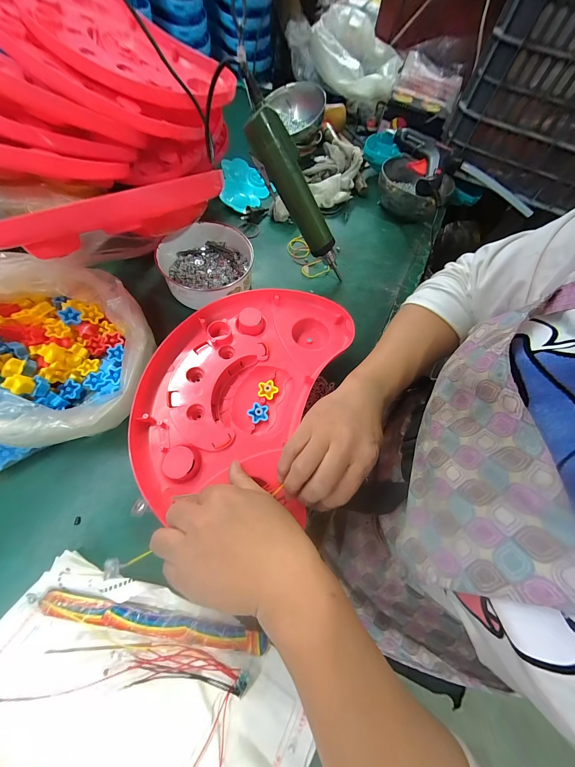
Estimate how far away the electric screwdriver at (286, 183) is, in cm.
38.0
